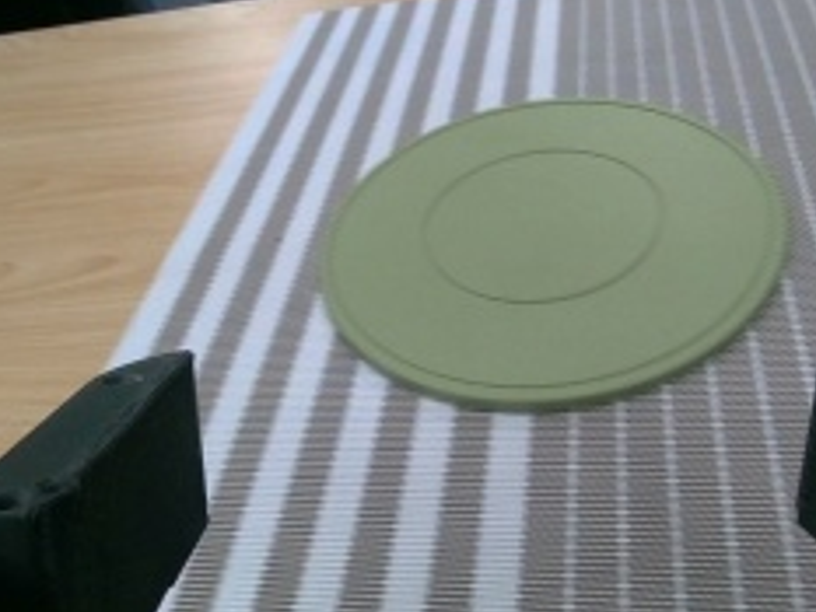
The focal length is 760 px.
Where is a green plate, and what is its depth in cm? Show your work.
Pixel: (555, 250)
Edges: (327, 255), (786, 255)
Apparent size = 786 − 327 = 459 px
Physical size ≈ 15.5 cm
Depth = focal length × physical size ÷ apparent size = 760 × 15.5 ÷ 459 = 25.7 cm
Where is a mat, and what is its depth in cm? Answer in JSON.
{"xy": [751, 592], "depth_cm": 17.4}
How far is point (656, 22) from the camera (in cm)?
35.6
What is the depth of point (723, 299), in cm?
22.9
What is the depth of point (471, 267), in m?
0.260
